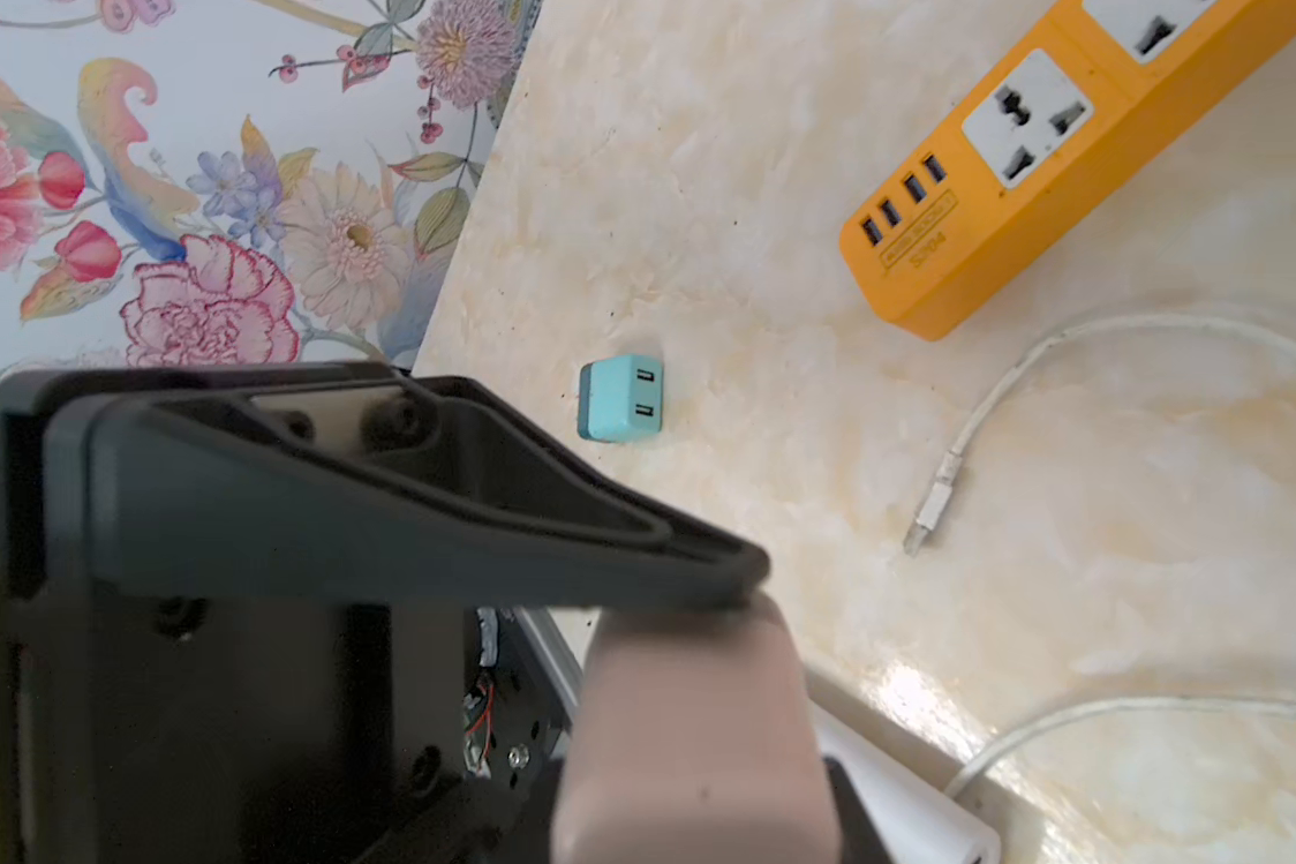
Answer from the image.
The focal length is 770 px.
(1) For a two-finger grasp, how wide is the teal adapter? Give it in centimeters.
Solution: 4.7 centimeters
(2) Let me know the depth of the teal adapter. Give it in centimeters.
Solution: 41.5 centimeters
